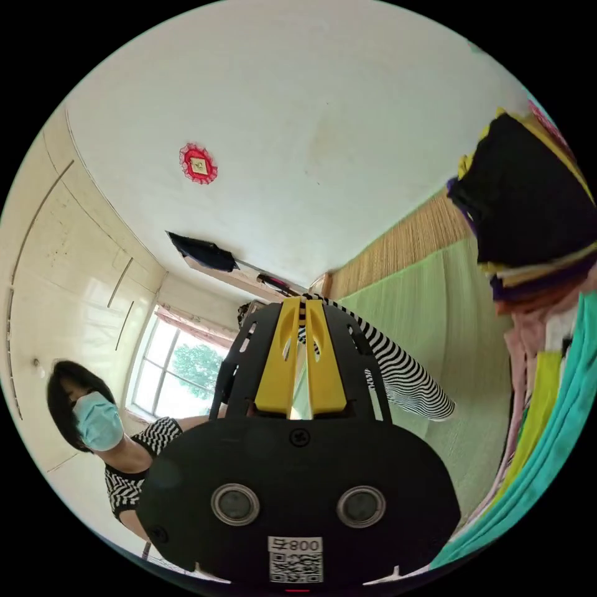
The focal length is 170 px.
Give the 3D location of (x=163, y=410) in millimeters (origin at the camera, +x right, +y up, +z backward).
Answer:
(-3515, -2715, -3079)

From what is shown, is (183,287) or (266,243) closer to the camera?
(266,243)

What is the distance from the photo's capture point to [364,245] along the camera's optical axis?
1.170 m

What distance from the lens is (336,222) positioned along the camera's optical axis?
1.057 m

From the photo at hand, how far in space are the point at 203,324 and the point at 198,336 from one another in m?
0.291

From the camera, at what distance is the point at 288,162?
741 mm

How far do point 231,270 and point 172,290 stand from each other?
8.861 ft

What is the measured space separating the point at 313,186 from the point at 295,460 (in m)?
1.074

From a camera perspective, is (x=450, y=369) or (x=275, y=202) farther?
(x=275, y=202)

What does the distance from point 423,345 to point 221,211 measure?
156.5 centimetres

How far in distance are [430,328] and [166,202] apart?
85.03 inches

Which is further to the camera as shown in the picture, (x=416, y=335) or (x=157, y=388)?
(x=157, y=388)

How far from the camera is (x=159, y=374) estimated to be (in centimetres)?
321.7

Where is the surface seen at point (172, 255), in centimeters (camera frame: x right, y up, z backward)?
(-224.6, 82.7, -245.3)

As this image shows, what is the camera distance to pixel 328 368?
0.239 ft

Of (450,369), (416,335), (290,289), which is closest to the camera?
(450,369)

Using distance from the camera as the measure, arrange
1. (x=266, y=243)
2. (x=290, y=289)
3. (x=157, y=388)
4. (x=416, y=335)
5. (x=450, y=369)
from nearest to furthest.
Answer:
1. (x=450, y=369)
2. (x=416, y=335)
3. (x=266, y=243)
4. (x=290, y=289)
5. (x=157, y=388)

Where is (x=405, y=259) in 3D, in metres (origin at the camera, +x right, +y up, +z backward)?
(0.509, 0.216, -0.761)

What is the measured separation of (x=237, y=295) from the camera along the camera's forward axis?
334.3 cm

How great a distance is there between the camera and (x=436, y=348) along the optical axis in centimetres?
47.0

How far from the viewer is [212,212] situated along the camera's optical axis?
1.235 m

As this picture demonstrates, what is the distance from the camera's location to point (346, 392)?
0.208 ft

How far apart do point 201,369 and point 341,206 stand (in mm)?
4275
